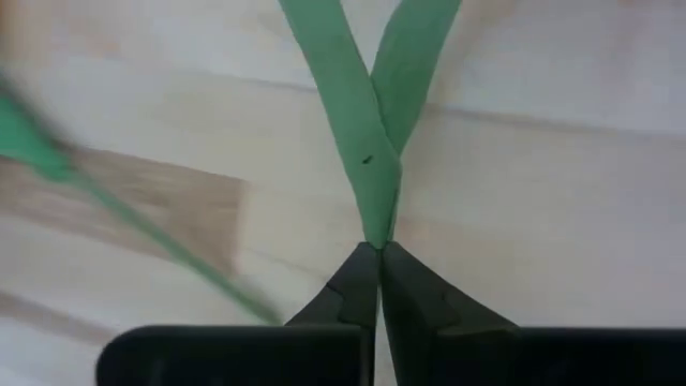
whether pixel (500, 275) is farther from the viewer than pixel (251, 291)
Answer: no
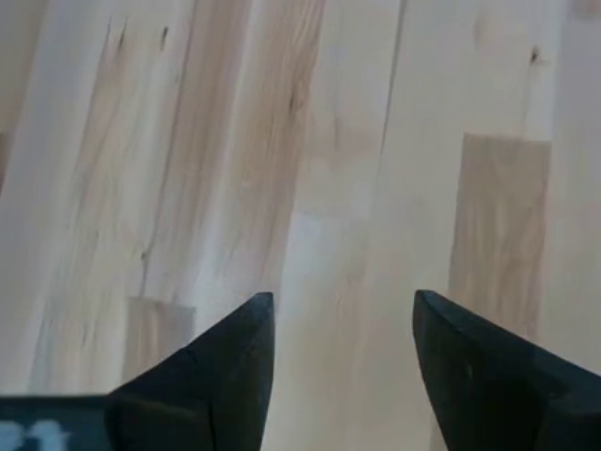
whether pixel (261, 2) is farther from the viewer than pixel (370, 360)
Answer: yes
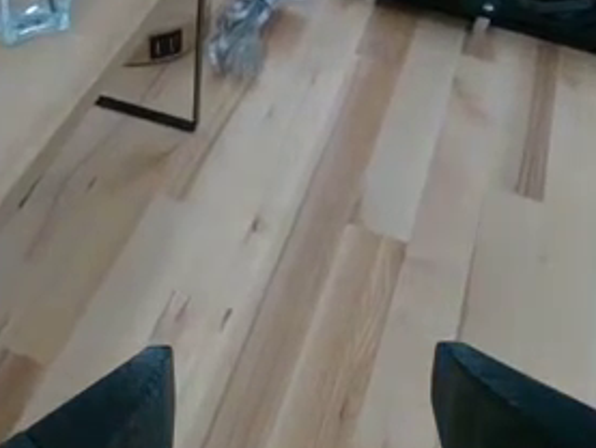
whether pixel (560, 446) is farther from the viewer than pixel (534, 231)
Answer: no
